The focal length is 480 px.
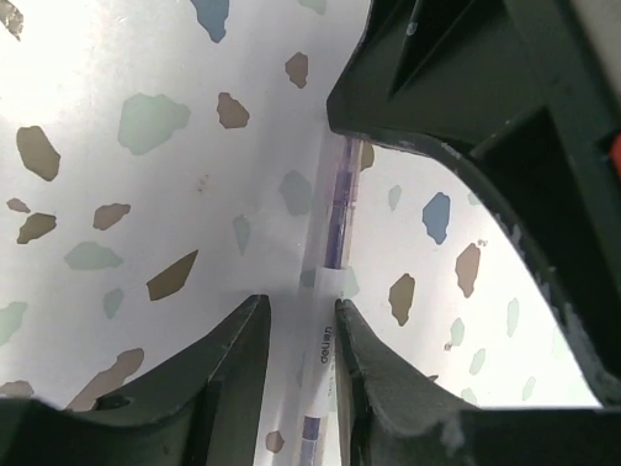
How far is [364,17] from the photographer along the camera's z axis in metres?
0.150

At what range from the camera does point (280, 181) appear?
149 mm

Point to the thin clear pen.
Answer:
(339, 194)

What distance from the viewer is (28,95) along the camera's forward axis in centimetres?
12.0

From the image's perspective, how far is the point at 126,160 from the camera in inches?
5.15

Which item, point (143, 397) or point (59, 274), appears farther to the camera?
point (59, 274)

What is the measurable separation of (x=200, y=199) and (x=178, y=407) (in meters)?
0.079

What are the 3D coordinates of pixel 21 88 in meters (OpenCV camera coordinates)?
(-0.071, -0.036, 0.119)

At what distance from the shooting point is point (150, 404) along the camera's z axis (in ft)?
0.234

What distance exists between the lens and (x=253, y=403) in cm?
12.2

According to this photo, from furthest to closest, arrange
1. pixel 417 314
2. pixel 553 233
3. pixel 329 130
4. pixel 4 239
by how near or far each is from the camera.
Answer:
pixel 417 314, pixel 329 130, pixel 4 239, pixel 553 233

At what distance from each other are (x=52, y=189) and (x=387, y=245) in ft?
0.343

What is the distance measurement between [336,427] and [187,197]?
9.8 centimetres

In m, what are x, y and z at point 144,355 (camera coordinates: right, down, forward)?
(-0.048, 0.036, 0.142)

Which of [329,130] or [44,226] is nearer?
[44,226]

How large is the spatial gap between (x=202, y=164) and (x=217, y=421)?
0.262 feet

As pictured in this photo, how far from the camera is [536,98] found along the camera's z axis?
0.069m

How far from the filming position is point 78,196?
12.8cm
